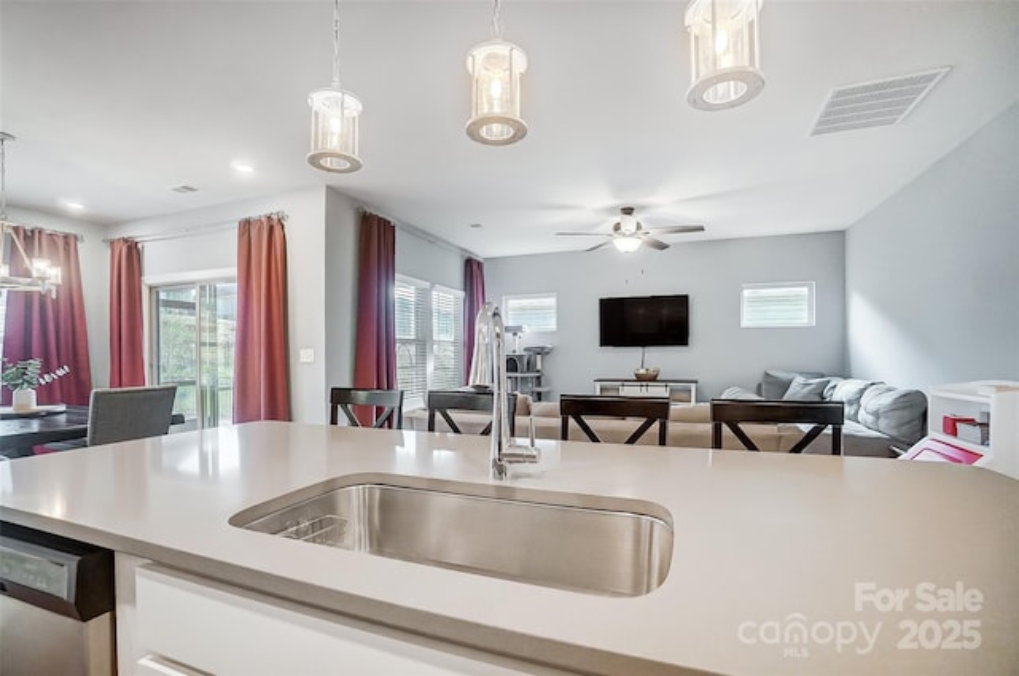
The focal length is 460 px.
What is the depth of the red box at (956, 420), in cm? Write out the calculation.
Edges: (942, 422), (976, 424)
Physical span ≈ 14.6 cm
Span in the image = √((976 − 942)² + (424 − 422)²) = 34 px
Depth = focal length × physical span ÷ span in the image = 460 × 14.6 ÷ 34 = 197.5 cm
